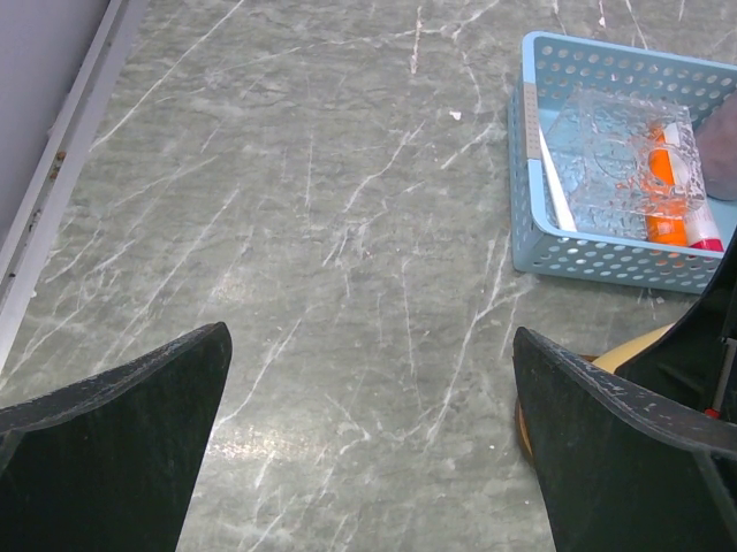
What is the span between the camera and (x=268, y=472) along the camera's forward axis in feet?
1.134

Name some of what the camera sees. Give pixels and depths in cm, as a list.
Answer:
- basket [595,259]: 38.6 cm
- toothpaste [658,173]: 41.1 cm

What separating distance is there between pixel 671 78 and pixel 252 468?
1.645 ft

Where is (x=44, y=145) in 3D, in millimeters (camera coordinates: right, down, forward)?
(-295, -119, 462)

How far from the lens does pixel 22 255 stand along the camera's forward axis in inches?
16.10

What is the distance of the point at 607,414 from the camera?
3.29 inches

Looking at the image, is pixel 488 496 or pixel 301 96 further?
pixel 301 96

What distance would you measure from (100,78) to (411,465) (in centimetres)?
44.9

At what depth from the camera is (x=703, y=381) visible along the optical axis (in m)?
0.219

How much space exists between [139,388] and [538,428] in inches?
3.57

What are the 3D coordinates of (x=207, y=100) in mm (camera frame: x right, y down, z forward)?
(-150, -165, 472)

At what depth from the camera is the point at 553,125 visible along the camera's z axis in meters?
0.453

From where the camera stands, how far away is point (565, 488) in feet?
0.336

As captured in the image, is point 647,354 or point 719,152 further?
point 719,152

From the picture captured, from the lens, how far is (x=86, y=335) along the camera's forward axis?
0.373m

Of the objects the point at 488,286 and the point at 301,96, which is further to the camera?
the point at 301,96

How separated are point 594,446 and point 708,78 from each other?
50.5 centimetres

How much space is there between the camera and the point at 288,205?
0.434 meters
